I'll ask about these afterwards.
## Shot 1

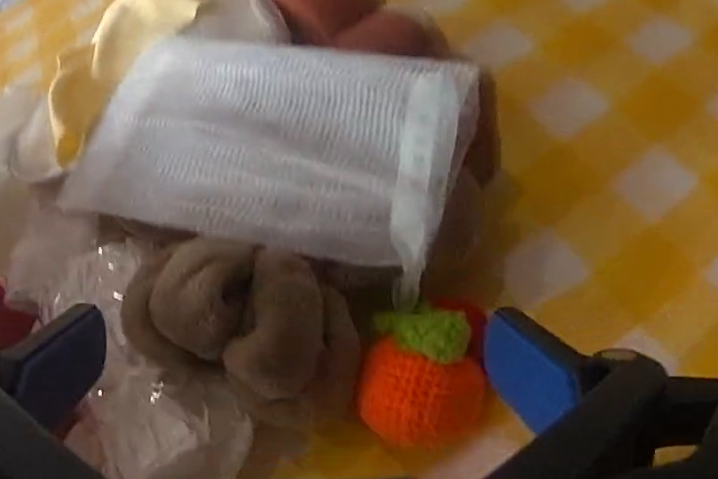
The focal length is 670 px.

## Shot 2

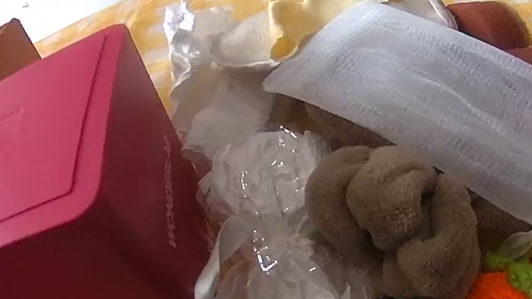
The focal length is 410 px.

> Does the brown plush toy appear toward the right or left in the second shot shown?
Right
